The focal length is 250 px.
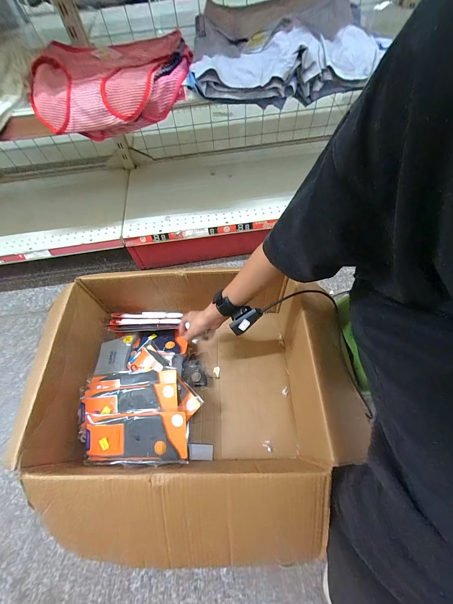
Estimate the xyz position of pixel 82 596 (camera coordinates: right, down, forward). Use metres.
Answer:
(-0.300, 0.614, 0.519)

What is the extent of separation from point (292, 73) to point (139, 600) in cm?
109.9

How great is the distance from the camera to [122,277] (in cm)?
61.7

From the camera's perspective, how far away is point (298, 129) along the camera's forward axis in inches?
35.58

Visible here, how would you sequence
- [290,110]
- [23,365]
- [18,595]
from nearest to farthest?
1. [18,595]
2. [23,365]
3. [290,110]

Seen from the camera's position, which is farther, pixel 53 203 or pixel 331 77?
pixel 53 203

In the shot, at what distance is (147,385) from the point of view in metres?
0.595

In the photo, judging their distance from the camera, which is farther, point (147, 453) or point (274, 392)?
point (274, 392)

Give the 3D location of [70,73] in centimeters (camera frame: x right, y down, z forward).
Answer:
(-33.4, -48.9, 53.3)

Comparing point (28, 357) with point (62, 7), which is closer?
point (62, 7)

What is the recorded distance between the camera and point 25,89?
1.696ft

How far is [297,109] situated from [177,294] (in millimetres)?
750

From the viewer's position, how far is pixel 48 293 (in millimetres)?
885

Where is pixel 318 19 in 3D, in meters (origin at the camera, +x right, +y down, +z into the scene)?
(0.204, -0.624, 0.550)

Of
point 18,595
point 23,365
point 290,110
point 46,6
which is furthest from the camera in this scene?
point 46,6

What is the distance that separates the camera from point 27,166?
884 mm

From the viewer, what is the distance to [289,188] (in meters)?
0.987

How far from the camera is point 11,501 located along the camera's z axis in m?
0.602

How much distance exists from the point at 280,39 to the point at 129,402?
814 mm

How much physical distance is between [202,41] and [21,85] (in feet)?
1.276

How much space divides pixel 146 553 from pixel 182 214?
0.802 m

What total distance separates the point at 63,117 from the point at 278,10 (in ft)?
1.662

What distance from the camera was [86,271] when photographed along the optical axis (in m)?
0.925
